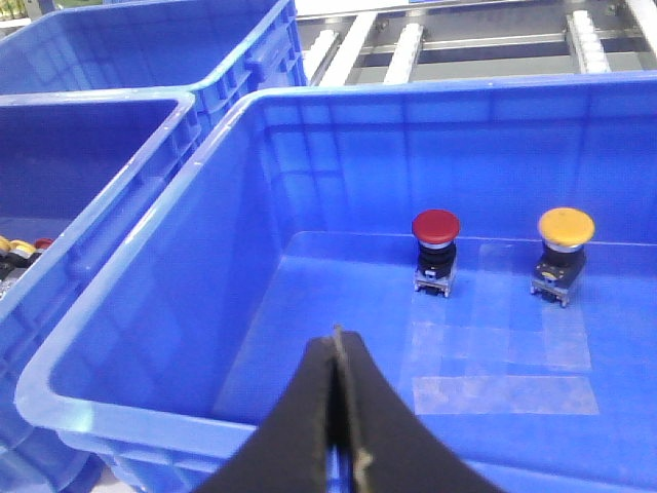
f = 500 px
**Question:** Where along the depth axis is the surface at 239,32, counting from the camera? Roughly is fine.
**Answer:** 75 centimeters.

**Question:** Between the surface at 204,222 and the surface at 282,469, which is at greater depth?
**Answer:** The surface at 204,222.

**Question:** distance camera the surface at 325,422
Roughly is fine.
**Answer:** 8 centimeters.

